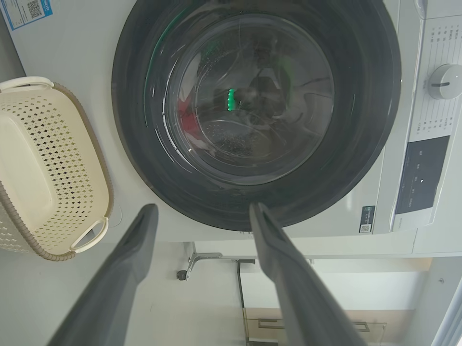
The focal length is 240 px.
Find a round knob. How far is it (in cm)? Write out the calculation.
Position in the image: (447, 81)
Opposite edges: (448, 63), (448, 99)
Size in pixels = 99 − 63 = 36 px
Actual size ≈ 5.4 cm
Depth = focal length × actual size ÷ size in pixels = 240 × 5.4 ÷ 36 = 36.0 cm
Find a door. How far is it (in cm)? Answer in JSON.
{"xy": [372, 96], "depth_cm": 35.1}
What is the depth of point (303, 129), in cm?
42.3
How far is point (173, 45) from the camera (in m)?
0.38
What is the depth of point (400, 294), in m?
2.67
